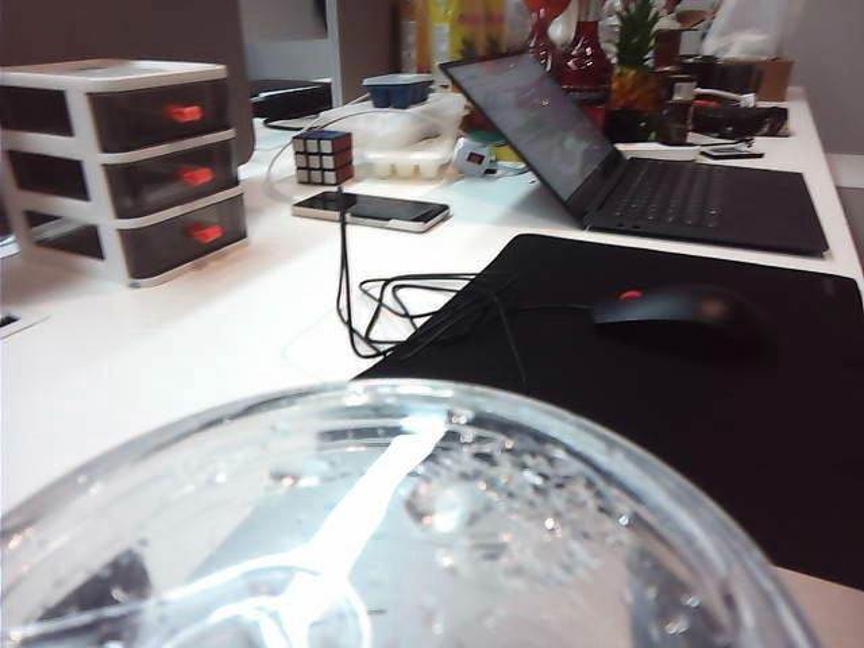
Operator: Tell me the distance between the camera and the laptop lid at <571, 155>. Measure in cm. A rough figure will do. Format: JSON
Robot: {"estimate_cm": 72}
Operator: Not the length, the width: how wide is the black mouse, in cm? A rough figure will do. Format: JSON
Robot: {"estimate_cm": 4}
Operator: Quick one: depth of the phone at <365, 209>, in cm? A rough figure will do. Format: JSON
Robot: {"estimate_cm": 67}
